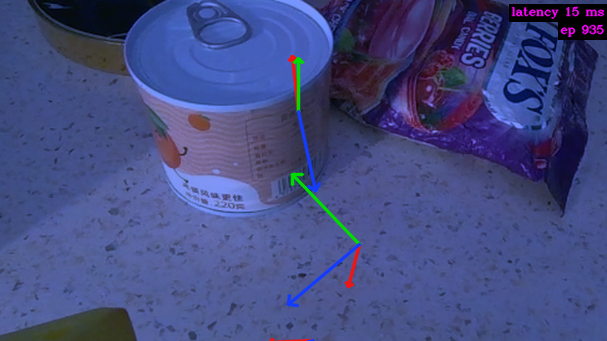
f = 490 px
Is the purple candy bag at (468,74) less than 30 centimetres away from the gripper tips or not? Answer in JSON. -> {"answer": true}
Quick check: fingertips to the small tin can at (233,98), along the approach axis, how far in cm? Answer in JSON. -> {"answer_cm": 9}
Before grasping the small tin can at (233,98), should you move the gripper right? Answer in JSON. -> {"answer": false}
